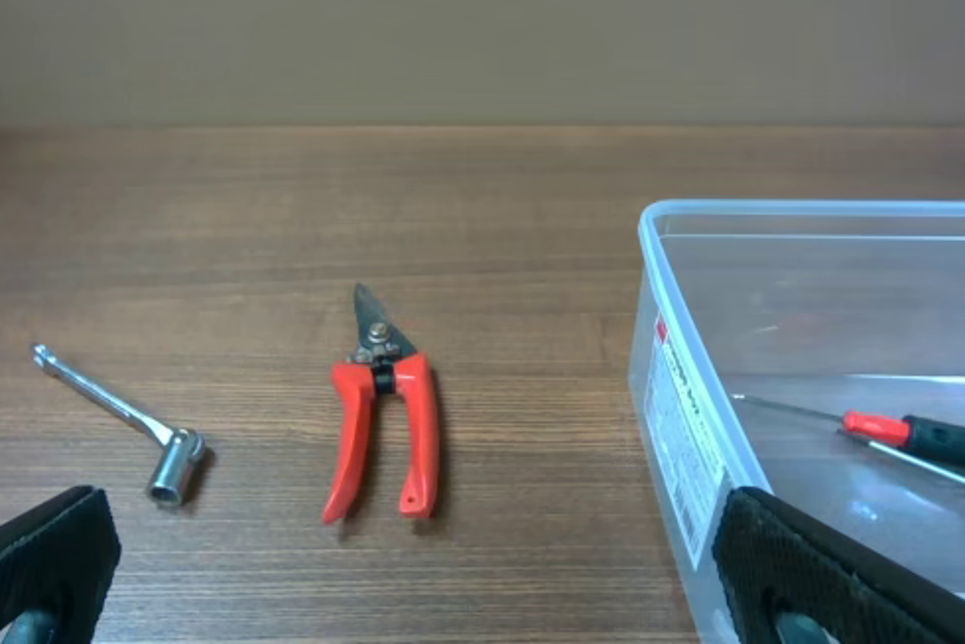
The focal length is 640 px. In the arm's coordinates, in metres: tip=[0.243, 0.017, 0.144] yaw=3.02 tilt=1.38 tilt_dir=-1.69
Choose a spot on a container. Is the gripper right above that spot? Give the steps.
Container: at (828, 306)
Spot straight below the gripper: below the image
Offset right in the image: about 0.196 m
Offset up in the image: about 0.187 m
Image right, in the arm's axes = (cos(yaw), sin(yaw)) = (cos(3.02), sin(3.02)) = (-0.993, 0.121)
Image up, in the arm's axes = (-sin(yaw), cos(yaw)) = (-0.121, -0.993)
Move = offset right * image right + offset up * image up = 0.196 * (-0.993, 0.121) + 0.187 * (-0.121, -0.993) = (-0.217, -0.162) m
Target = tip + move = (0.243, 0.017) + (-0.217, -0.162) = (0.026, -0.145) m
Length of the move = sqrt((-0.217)^2 + (-0.162)^2) = 0.271 m
Lined up (within 0.02 m)? 0.271 >= 0.02, so no
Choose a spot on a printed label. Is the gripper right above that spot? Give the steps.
Printed label: at (692, 467)
Spot straight below the gripper: below the image
Offset right in the image: about 0.088 m
Offset up in the image: about 0.077 m
Image right, in the arm's axes = (cos(yaw), sin(yaw)) = (cos(3.02), sin(3.02)) = (-0.993, 0.121)
Image up, in the arm's axes = (-sin(yaw), cos(yaw)) = (-0.121, -0.993)
Move = offset right * image right + offset up * image up = 0.088 * (-0.993, 0.121) + 0.077 * (-0.121, -0.993) = (-0.097, -0.066) m
Target = tip + move = (0.243, 0.017) + (-0.097, -0.066) = (0.146, -0.049) m
Length of the move = sqrt((-0.097)^2 + (-0.066)^2) = 0.117 m
Lined up (within 0.02 m)? 0.117 >= 0.02, so no
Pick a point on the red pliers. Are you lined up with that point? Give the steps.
Red pliers: at (386, 367)
Spot straight below the gripper: below the image
Offset right in the image: about -0.021 m
Offset up in the image: about 0.191 m
Image right, in the arm's axes = (cos(yaw), sin(yaw)) = (cos(3.02), sin(3.02)) = (-0.993, 0.121)
Image up, in the arm's axes = (-sin(yaw), cos(yaw)) = (-0.121, -0.993)
Move = offset right * image right + offset up * image up = -0.021 * (-0.993, 0.121) + 0.191 * (-0.121, -0.993) = (-0.002, -0.192) m
Target = tip + move = (0.243, 0.017) + (-0.002, -0.192) = (0.241, -0.175) m
Length of the move = sqrt((-0.002)^2 + (-0.192)^2) = 0.192 m
Lined up (within 0.02 m)? 0.192 >= 0.02, so no
